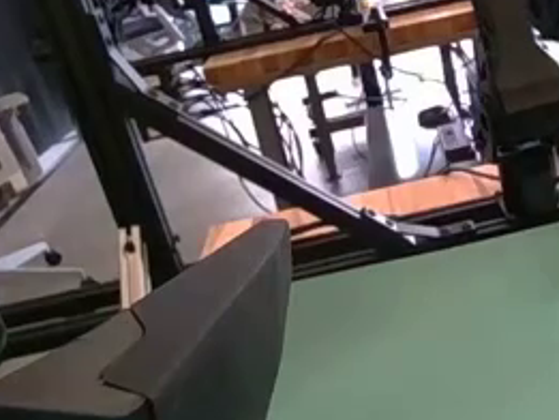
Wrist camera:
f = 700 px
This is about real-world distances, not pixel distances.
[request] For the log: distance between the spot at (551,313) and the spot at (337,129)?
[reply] ~251.8 centimeters
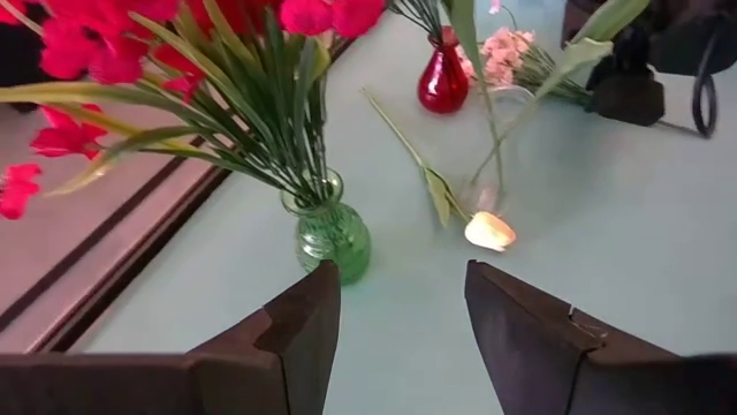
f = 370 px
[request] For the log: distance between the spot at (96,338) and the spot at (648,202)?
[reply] ~60.9 centimeters
